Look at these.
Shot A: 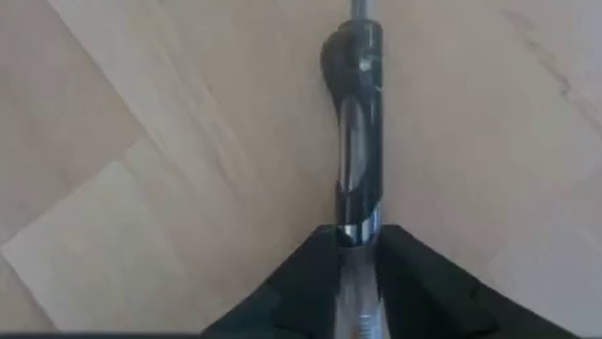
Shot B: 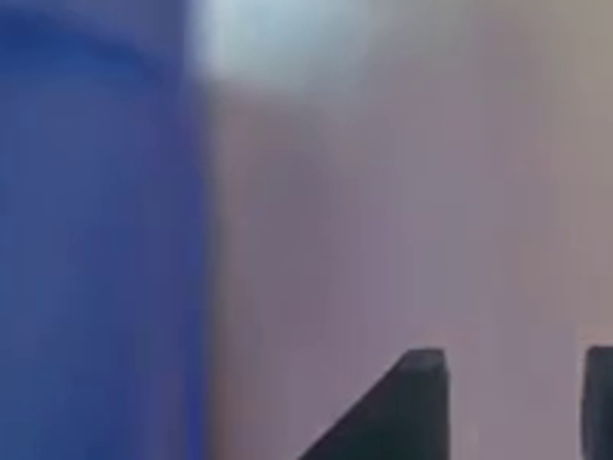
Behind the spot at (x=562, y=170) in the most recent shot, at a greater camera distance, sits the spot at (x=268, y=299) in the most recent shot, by 54mm.
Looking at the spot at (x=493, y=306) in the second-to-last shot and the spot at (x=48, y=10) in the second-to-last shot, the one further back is the spot at (x=48, y=10) in the second-to-last shot.
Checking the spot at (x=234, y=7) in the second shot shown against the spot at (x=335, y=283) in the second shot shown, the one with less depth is the spot at (x=335, y=283) in the second shot shown.
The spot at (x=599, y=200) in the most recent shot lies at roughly 174mm from the camera.
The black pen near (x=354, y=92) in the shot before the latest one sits 92mm from the camera.
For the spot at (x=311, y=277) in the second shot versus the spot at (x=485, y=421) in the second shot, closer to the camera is the spot at (x=485, y=421) in the second shot.
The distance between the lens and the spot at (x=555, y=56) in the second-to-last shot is 102mm.
